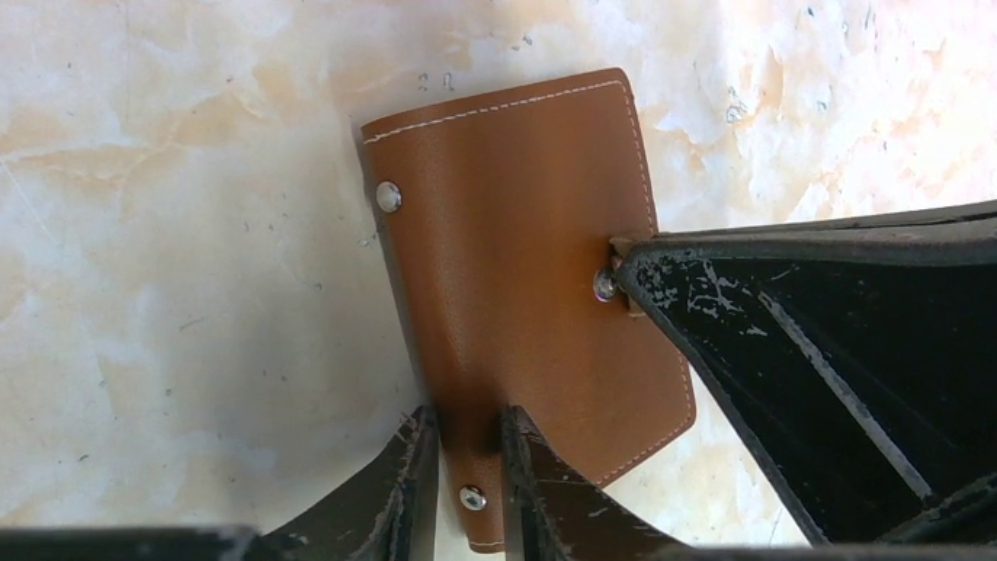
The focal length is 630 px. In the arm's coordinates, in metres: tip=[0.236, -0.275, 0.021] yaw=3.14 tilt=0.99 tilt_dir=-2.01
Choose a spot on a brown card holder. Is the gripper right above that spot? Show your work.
Brown card holder: at (515, 164)
Where the gripper would land: (467, 421)
Offset right in the image ≈ 0.010 m
Offset up in the image ≈ 0.061 m
Image right, in the arm's axes = (cos(yaw), sin(yaw)) = (cos(3.14), sin(3.14)) = (-1.000, 0.002)
Image up, in the arm's axes = (-sin(yaw), cos(yaw)) = (-0.002, -1.000)
Move = offset right * image right + offset up * image up = 0.010 * (-1.000, 0.002) + 0.061 * (-0.002, -1.000) = (-0.010, -0.061) m
New position = tip + move = (0.236, -0.275) + (-0.010, -0.061) = (0.226, -0.336) m
Length of the move = sqrt((-0.010)^2 + (-0.061)^2) = 0.062 m
Lined up (within 0.02 m)? 0.062 >= 0.02, so no
